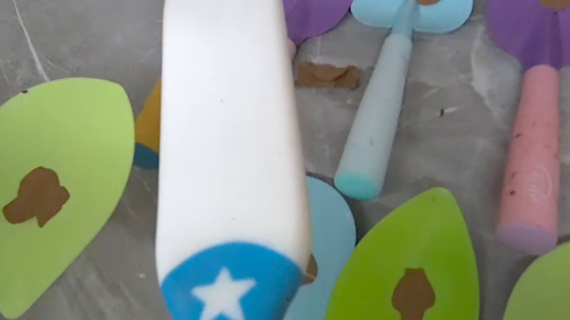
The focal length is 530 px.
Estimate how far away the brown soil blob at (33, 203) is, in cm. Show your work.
Actual size ≈ 2.4 cm
Endpoints: (20, 222), (56, 174)
Apparent size = √((56 - 20)² + (222 - 174)²) = 60 px
Distance from the camera = focal length · actual size / apparent size = 530 · 2.4 / 60 = 21.2 cm
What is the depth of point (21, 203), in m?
0.226
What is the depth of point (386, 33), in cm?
34.6
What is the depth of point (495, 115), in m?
0.305
